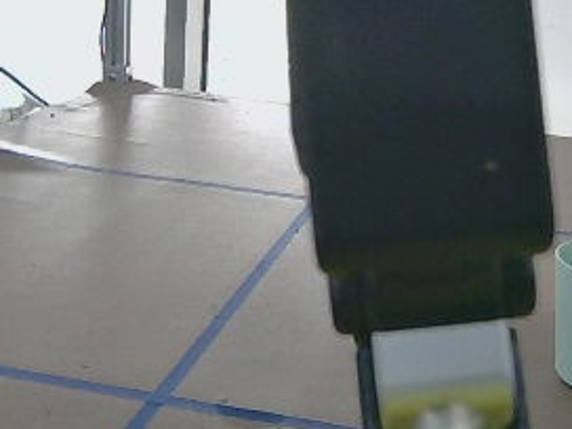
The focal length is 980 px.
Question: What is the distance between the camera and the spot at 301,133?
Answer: 10cm

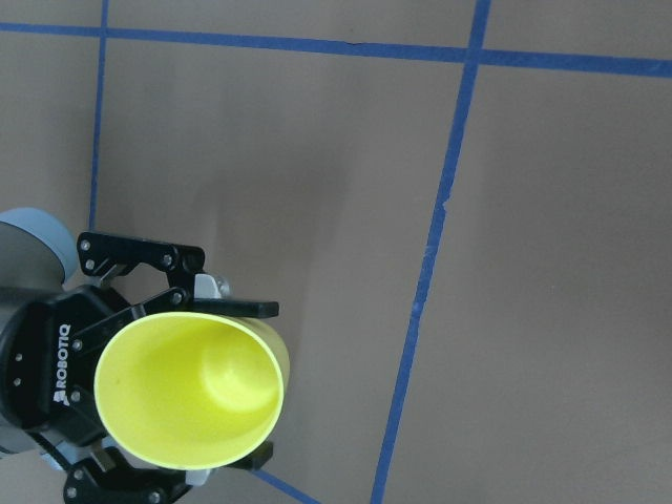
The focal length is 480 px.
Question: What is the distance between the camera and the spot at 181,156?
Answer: 48cm

